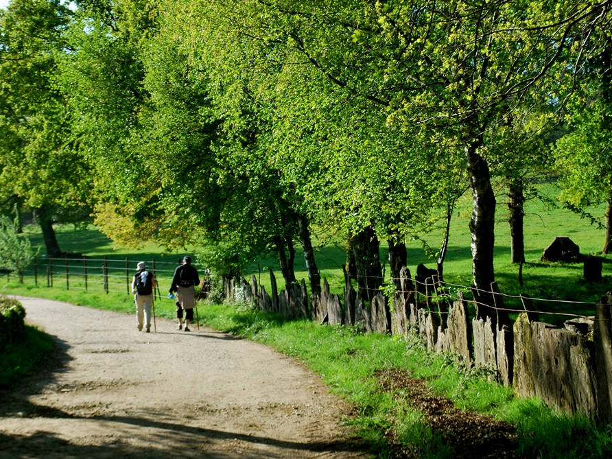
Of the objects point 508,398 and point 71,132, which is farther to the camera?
point 71,132

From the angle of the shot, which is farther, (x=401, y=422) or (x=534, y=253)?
(x=534, y=253)

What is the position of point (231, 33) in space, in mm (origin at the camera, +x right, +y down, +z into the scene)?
(-1521, -3992, 12988)

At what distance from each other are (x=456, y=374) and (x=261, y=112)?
7723 millimetres

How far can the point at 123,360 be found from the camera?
12.1 meters

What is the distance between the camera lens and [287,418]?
792cm

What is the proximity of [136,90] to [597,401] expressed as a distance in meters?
20.1

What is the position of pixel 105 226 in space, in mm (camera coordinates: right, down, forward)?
(-9583, -164, 30257)

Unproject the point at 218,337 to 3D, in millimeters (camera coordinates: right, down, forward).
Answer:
(-2112, 2616, 15345)

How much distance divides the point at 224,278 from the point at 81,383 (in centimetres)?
1080

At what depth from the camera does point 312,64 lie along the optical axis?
1160cm

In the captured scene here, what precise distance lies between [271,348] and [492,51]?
7551mm

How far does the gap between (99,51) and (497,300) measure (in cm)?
1888

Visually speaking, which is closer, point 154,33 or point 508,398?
point 508,398

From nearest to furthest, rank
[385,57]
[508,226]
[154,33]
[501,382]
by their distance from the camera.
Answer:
[501,382]
[385,57]
[154,33]
[508,226]

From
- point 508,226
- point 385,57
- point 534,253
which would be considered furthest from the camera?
point 508,226

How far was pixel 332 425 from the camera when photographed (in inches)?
297

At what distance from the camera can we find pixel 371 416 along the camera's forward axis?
25.1ft

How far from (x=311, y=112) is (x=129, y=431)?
6.64 meters

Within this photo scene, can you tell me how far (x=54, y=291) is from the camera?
28767mm

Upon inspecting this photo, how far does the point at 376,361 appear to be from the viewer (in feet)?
32.9

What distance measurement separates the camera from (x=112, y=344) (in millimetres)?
14215

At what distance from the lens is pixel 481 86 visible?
9.65 meters
